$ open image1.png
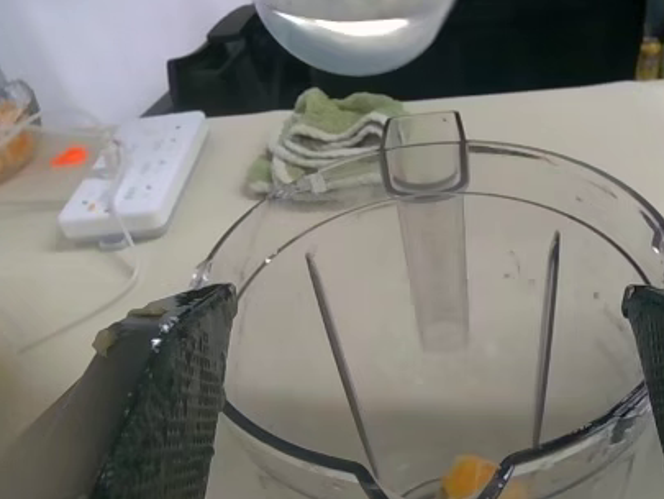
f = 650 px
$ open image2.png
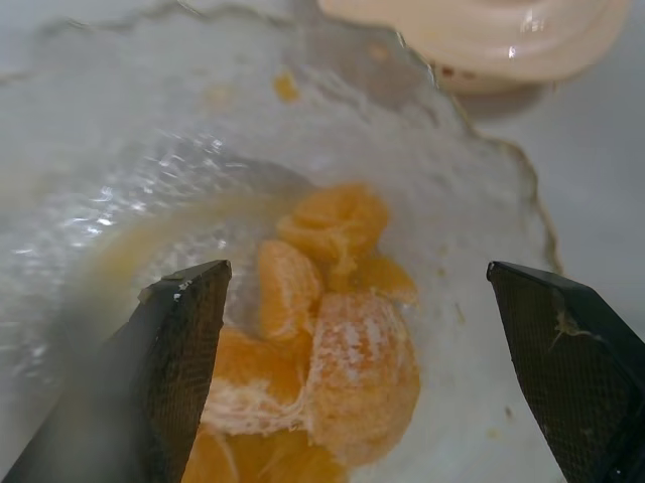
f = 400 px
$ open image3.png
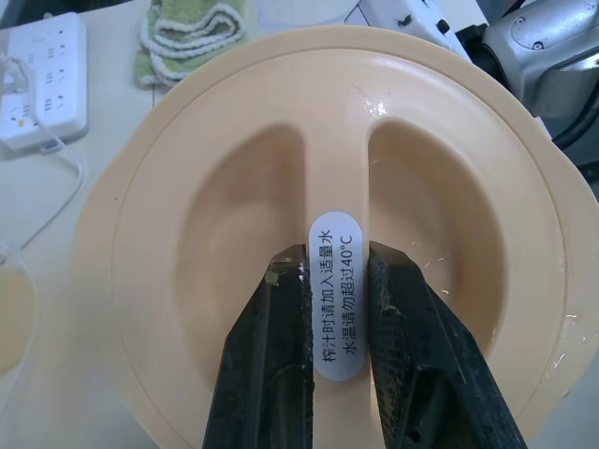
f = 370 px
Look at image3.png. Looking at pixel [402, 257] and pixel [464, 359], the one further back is pixel [402, 257].
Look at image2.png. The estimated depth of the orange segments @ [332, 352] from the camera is 5 inches.
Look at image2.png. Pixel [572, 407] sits 3 inches from the camera.
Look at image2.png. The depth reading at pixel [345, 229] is 5 inches.
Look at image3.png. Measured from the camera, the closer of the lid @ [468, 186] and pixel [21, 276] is the lid @ [468, 186].
